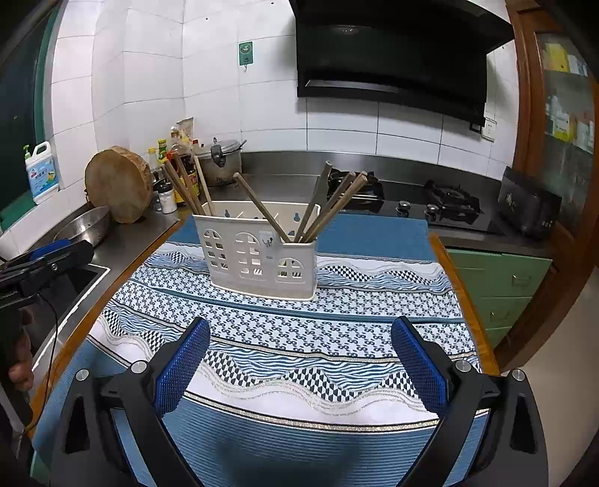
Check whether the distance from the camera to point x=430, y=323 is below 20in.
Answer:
yes
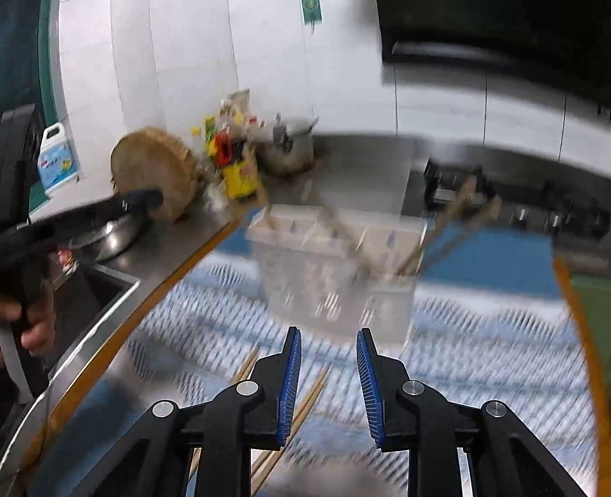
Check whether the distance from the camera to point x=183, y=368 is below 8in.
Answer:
no
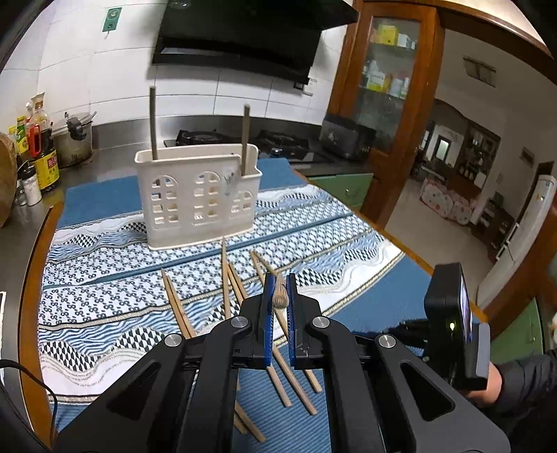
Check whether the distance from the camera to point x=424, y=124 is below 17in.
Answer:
no
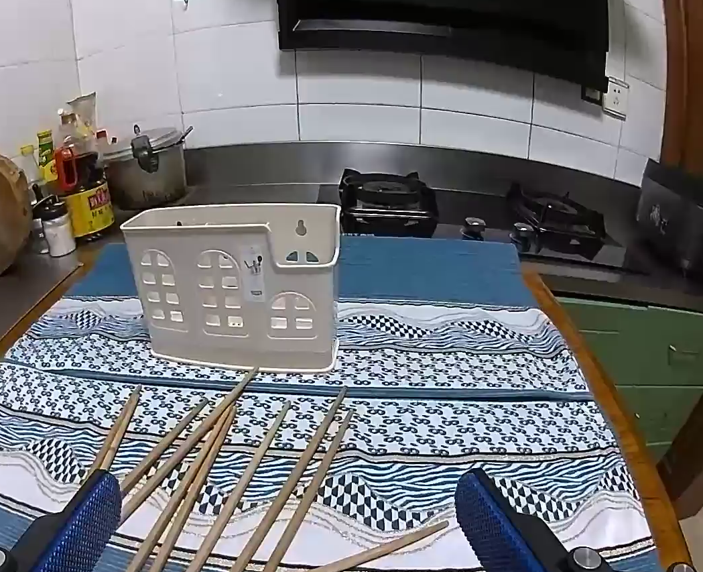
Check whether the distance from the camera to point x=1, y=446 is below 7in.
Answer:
no
